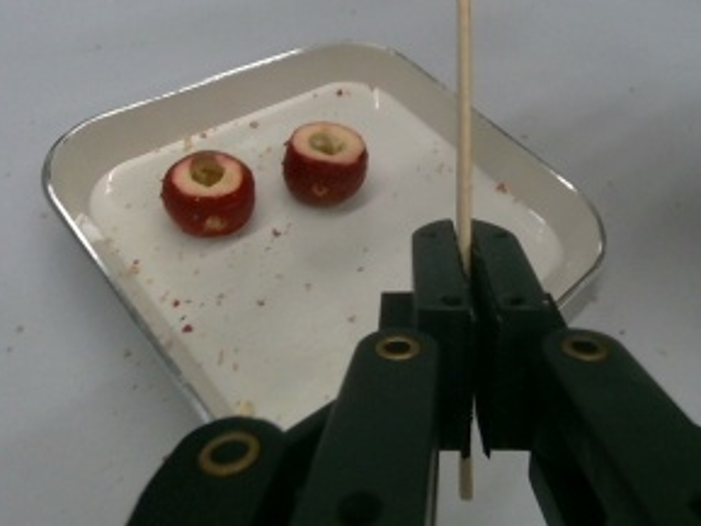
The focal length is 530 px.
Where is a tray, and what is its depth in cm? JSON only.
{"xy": [253, 304], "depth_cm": 16.3}
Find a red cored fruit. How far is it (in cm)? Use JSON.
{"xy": [209, 180], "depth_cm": 17.3}
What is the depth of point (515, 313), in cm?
6.6
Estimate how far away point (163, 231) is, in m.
0.174
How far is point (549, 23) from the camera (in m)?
0.328
